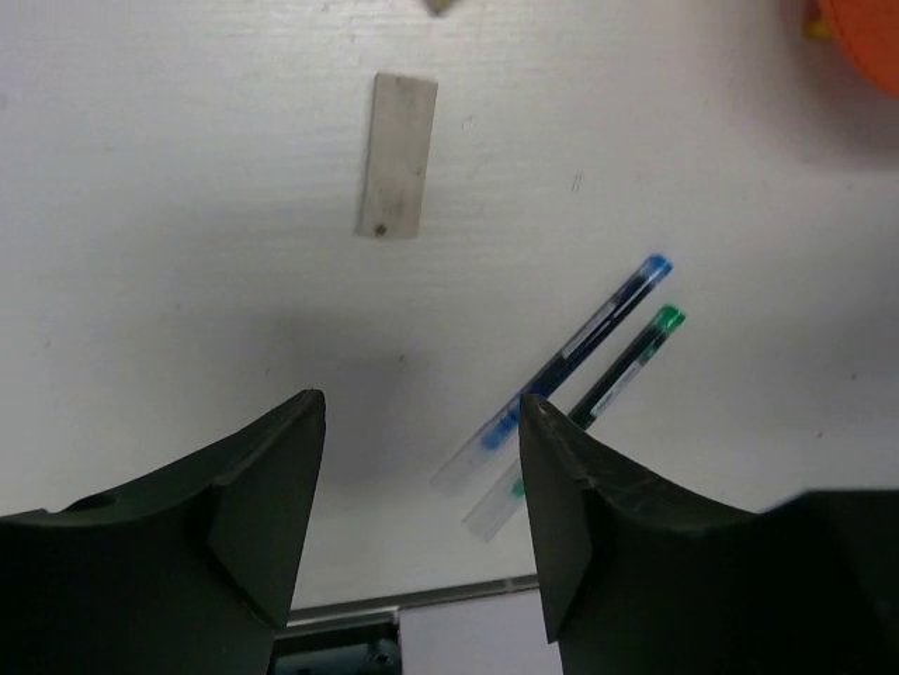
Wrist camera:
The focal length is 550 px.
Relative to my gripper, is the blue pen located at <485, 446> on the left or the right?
right
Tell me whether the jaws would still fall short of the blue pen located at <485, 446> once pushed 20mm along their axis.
yes
